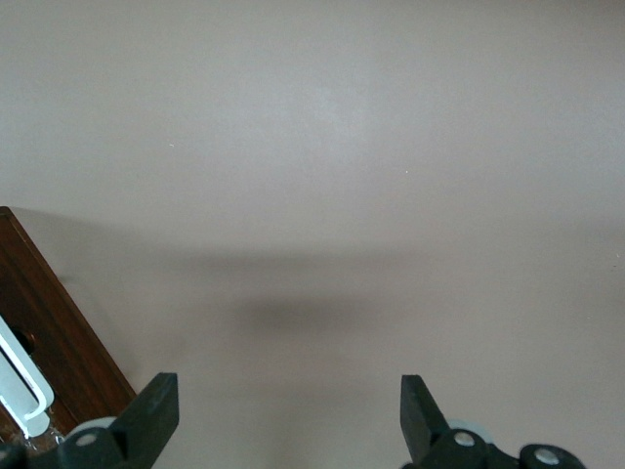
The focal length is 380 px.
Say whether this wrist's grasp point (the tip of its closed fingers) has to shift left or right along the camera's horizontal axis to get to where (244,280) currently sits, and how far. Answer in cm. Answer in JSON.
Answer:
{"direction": "left", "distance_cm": 9.4}

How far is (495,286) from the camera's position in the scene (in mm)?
583

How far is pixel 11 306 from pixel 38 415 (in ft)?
0.475

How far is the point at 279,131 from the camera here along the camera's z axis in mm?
526

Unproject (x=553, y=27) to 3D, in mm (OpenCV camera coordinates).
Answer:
(319, -284, 506)

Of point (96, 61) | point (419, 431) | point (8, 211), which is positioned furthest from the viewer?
point (8, 211)

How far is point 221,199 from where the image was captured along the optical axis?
544 mm

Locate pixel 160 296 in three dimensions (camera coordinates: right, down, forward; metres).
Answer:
(-0.234, 0.086, 0.573)

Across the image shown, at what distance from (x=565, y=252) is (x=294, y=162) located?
433 mm

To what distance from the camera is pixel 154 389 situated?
13.0 centimetres

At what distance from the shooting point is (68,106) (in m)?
0.512

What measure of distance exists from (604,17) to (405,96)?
0.913ft

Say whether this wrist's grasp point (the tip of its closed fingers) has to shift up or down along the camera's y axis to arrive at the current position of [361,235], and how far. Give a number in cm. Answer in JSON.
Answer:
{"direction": "up", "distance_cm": 5.8}

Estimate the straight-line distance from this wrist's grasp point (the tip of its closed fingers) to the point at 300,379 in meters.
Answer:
0.477

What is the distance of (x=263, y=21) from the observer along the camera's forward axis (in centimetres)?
49.5

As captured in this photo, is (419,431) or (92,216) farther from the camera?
(92,216)

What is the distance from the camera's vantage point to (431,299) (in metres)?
0.585

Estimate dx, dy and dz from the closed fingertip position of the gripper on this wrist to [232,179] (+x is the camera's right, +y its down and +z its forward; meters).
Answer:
(-0.105, -0.138, 0.375)

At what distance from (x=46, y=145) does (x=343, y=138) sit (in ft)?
1.352

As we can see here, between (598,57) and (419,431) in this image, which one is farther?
(598,57)

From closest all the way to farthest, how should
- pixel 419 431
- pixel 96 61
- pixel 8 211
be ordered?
pixel 419 431 < pixel 96 61 < pixel 8 211

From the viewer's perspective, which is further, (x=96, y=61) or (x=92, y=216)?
(x=92, y=216)

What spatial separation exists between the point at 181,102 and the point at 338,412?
0.533 m

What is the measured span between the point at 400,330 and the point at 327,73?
39.5cm

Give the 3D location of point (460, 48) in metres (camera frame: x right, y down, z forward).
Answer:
(0.196, -0.258, 0.508)

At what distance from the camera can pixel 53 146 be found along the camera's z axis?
0.522 m

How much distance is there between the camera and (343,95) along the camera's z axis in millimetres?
518
